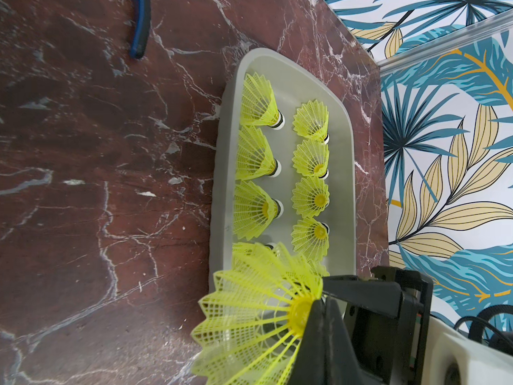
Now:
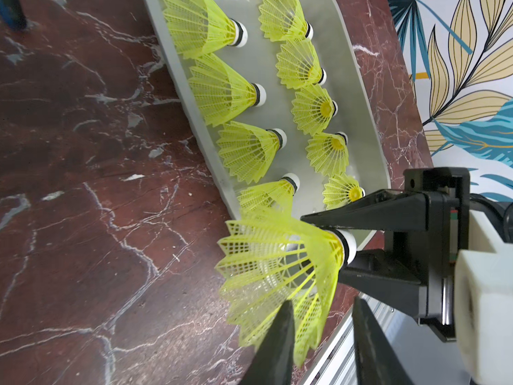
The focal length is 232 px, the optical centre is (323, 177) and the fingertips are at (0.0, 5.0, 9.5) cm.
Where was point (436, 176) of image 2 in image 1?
[405, 278]
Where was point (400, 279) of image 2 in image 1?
[365, 371]
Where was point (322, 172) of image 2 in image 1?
[299, 253]
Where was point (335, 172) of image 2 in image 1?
[311, 257]
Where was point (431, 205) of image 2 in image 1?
[404, 298]
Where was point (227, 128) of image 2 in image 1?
[242, 184]
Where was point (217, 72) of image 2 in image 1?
[253, 140]
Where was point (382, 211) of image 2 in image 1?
[363, 287]
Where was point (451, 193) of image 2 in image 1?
[417, 297]
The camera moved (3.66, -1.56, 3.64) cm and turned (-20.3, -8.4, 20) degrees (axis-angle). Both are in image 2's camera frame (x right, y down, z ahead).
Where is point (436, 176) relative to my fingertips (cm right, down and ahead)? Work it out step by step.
Match in image 1: (405, 278)
Lens distortion: small
Corrected for the turn = (405, 278) rotated by (20.3, 8.4, -20) degrees = (455, 156)
Shift in y = 156 - 176 = -20 px
Pixels from centre = 156 - 177 = -21 px
Depth = (focal length · move down - pixels from centre · move ahead) / shift = (232 · (-1.56) - (-21) · 3.64) / (-20) = (-361.92 - (-76.44)) / (-20) = -285.48 / (-20) = 14.3 cm
Right of the camera = (x - centre x) · depth / focal length = (436 - 323) · 14.3 / 232 = 7.0 cm
Down from the camera = (y - centre y) · depth / focal length = (176 - 177) · 14.3 / 232 = -0.1 cm
From the fingertips = (right, down, depth) - fingertips = (7.0, -0.1, 14.3) - (0.0, 5.0, 9.5) = (7.0, -5.1, 4.8) cm
Between the fingers? no
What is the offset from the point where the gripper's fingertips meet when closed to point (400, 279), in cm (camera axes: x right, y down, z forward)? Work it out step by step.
Match in image 1: (365, 371)
Lens distortion: small, but non-square pixels can throw off triangulation
Depth ≈ 14.2 cm
Right of the camera ≈ 4.7 cm
Down from the camera ≈ 5.8 cm
From the fingertips = (right, down, depth) - fingertips = (4.7, 5.8, 14.2) - (0.0, 5.0, 9.5) = (4.7, 0.8, 4.7) cm
Between the fingers? no
